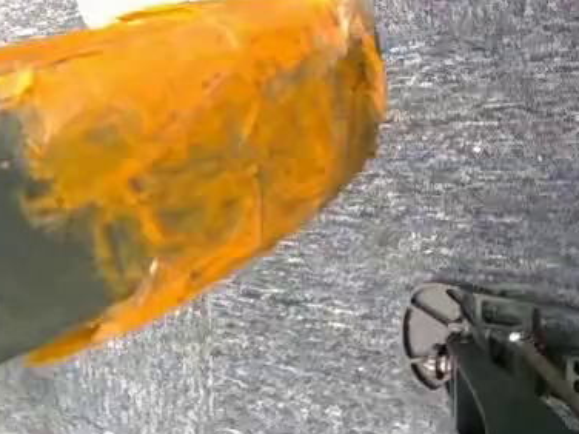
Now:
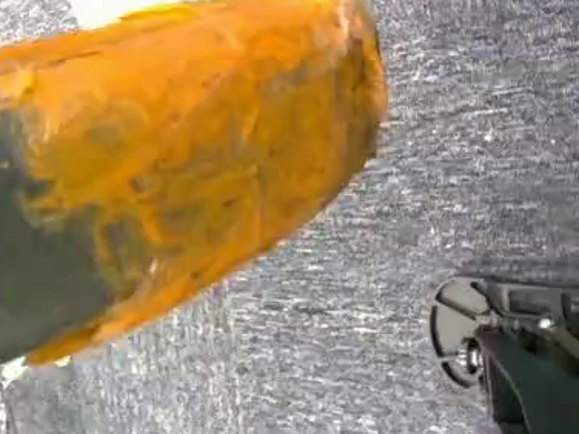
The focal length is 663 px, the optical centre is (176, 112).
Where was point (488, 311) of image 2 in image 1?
[461, 319]
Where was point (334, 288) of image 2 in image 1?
[313, 282]
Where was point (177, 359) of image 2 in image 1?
[154, 337]
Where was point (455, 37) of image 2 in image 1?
[453, 46]
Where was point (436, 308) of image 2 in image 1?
[410, 311]
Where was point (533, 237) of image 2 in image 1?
[511, 250]
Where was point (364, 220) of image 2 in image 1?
[347, 219]
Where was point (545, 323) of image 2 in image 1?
[515, 337]
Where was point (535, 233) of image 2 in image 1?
[513, 246]
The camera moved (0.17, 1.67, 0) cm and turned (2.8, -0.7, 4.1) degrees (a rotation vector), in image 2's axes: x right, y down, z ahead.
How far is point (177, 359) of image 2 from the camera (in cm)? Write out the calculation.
Same point in image 1: (154, 337)
Lens distortion: small
Corrected for the turn = (154, 337) rotated by (-2.8, 0.7, -4.1) degrees = (179, 374)
Disparity in y = 374 − 359 = 15 px
Pixels from centre = 374 − 112 = 262 px
Depth = (focal length × move down − pixels from centre × move ahead) / disparity = (663 × 1.67 − 262 × 0) / 15 = (1107.21 − 0) / 15 = 1107.21 / 15 = 73.8 cm
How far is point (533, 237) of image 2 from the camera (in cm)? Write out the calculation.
Same point in image 1: (511, 250)
Lens distortion: small
Corrected for the turn = (511, 250) rotated by (-2.8, 0.7, -4.1) degrees = (535, 260)
Disparity in y = 260 − 237 = 23 px
Pixels from centre = 260 − 112 = 148 px
Depth = (focal length × move down − pixels from centre × move ahead) / disparity = (663 × 1.67 − 148 × 0) / 23 = (1107.21 − 0) / 23 = 1107.21 / 23 = 48.1 cm
